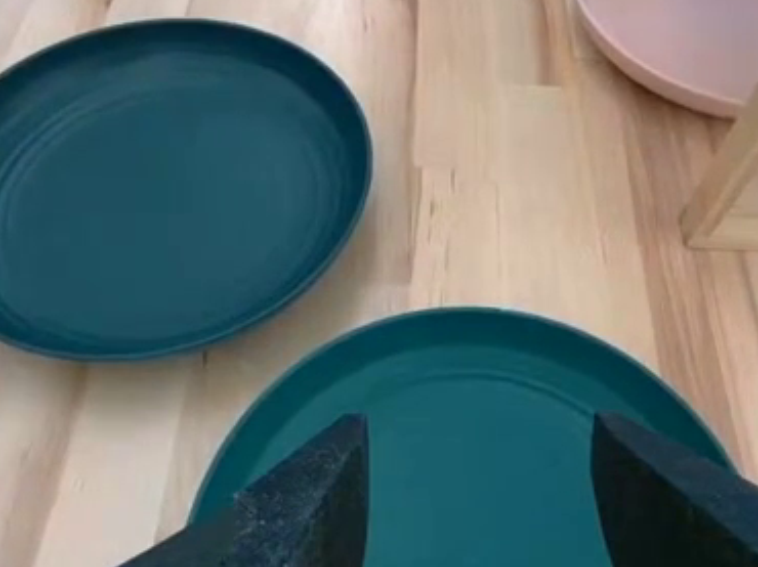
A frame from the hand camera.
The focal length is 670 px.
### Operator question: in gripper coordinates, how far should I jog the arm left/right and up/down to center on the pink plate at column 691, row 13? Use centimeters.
15.6 cm to the right, then 9.3 cm up

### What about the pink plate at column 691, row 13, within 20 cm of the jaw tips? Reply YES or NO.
NO

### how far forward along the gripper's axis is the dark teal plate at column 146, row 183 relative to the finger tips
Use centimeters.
22.6 cm

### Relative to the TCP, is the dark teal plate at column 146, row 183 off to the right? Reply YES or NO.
NO

